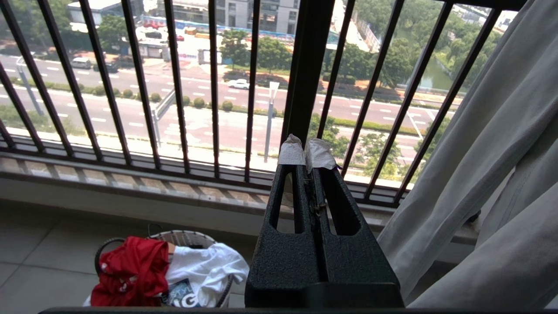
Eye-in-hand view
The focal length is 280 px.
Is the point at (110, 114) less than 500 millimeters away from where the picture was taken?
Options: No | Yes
No
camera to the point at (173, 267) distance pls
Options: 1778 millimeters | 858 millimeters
858 millimeters
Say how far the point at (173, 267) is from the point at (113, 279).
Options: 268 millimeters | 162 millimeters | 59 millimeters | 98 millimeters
162 millimeters
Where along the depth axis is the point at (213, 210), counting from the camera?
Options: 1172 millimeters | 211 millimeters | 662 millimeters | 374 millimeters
1172 millimeters
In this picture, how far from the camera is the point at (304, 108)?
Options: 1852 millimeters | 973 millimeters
973 millimeters
